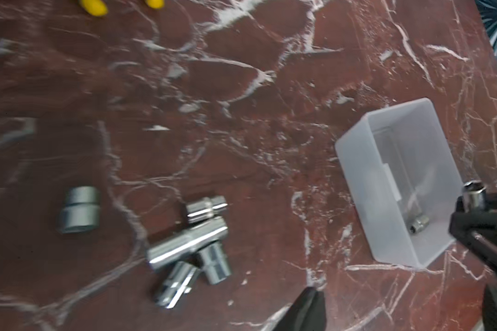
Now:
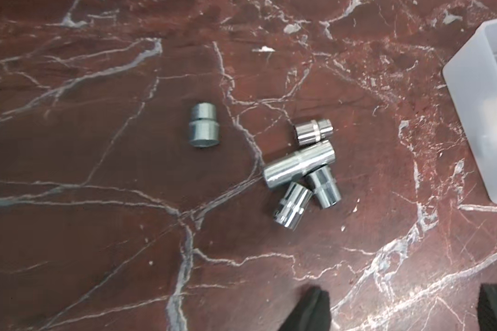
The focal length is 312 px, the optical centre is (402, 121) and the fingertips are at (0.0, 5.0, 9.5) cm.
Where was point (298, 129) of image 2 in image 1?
[188, 207]
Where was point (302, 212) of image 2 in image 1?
[189, 290]
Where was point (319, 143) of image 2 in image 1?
[211, 219]
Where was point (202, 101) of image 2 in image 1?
[79, 185]
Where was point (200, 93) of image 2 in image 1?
[78, 174]
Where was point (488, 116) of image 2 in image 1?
[370, 186]
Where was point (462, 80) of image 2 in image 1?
[350, 155]
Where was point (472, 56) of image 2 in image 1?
[357, 137]
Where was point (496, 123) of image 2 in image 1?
[376, 192]
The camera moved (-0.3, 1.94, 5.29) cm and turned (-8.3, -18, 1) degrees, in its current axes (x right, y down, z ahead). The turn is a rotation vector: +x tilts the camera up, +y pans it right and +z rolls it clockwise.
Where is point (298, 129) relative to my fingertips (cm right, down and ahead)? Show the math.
Match in image 1: (188, 207)
Lens distortion: small, but non-square pixels can throw off triangulation
Depth by eye ≈ 21.7 cm
Right of the camera = (x - centre x) × depth / focal length = (298 - 402) × 21.7 / 312 = -7.2 cm
Down from the camera = (y - centre y) × depth / focal length = (129 - 121) × 21.7 / 312 = 0.6 cm
Offset = (right, down, depth) - fingertips = (-7.2, 0.6, 21.7) - (0.0, 5.0, 9.5) = (-7.2, -4.4, 12.2) cm
If I closed now, would that point be between the fingertips? no
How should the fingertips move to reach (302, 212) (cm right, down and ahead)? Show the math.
Match in image 1: (189, 290)
Lens distortion: small, but non-square pixels can throw off triangulation
Depth by eye ≈ 21.0 cm
Right of the camera ≈ -6.7 cm
Down from the camera ≈ 5.7 cm
Offset = (right, down, depth) - fingertips = (-6.7, 5.7, 21.0) - (0.0, 5.0, 9.5) = (-6.7, 0.7, 11.5) cm
If I closed now, would that point be between the fingertips? no
